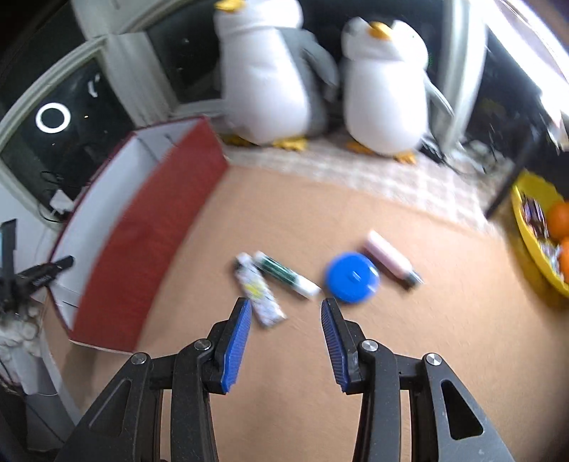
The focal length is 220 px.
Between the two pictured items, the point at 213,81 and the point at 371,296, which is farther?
the point at 213,81

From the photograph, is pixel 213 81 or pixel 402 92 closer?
pixel 402 92

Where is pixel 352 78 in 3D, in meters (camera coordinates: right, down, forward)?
(0.087, -0.217, 0.211)

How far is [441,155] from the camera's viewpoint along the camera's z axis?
267mm

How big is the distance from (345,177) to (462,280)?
0.20 meters

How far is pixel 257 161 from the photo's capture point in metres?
0.33

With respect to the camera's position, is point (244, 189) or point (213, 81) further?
point (213, 81)

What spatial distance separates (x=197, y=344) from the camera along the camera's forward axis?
7.5cm

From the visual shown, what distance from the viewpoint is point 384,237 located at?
23.1cm

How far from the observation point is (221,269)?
0.810 feet

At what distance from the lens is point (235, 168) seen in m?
0.33

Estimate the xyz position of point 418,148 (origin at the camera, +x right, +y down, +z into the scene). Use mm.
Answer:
(218, -161, 285)

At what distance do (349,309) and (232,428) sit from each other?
174 millimetres

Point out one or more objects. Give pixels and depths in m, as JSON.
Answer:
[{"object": "patterned tube", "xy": [259, 295], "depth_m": 0.214}, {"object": "round blue disc", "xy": [352, 277], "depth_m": 0.204}, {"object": "pink tube", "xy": [391, 259], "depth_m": 0.200}, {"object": "tan counter", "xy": [296, 403], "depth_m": 0.168}, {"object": "green-and-white marker", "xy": [288, 277], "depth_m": 0.215}]

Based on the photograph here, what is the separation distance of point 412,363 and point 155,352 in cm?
26.4

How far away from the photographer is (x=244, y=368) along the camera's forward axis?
0.628 ft

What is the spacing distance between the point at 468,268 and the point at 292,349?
22.2 cm

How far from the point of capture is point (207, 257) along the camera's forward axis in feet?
0.84
